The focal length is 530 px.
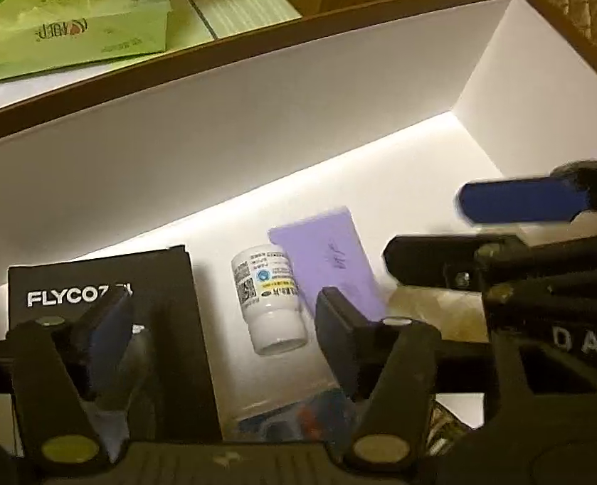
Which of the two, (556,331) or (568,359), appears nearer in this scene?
(568,359)

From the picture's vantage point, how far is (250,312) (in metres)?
0.24

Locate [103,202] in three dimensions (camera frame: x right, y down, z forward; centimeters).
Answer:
(-8.5, -1.7, 22.1)

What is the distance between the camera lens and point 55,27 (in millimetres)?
266

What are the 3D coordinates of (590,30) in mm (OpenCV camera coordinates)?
(371, -242, 546)

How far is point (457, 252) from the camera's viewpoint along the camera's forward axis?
170 millimetres

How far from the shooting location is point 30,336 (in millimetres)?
87

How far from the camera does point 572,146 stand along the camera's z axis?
0.902 ft

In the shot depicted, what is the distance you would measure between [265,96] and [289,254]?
80mm

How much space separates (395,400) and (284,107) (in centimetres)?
18.1

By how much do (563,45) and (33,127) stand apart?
0.857ft

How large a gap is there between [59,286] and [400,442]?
171 millimetres

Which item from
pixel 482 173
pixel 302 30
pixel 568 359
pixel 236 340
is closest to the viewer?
pixel 568 359

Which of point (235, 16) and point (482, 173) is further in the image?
point (235, 16)

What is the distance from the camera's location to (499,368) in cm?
8.5

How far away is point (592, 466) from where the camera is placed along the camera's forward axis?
5.8 centimetres

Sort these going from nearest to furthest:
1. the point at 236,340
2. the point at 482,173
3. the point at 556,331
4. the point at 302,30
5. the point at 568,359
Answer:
the point at 568,359 < the point at 556,331 < the point at 302,30 < the point at 236,340 < the point at 482,173

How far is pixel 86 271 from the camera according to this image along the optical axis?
20.4 centimetres

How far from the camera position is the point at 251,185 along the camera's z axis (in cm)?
28.3

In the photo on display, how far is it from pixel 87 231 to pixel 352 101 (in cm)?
14.6

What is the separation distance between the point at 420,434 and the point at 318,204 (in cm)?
23.1

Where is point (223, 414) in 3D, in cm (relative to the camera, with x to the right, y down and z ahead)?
(-3.3, 8.0, 23.4)

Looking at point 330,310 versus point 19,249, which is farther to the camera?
point 19,249
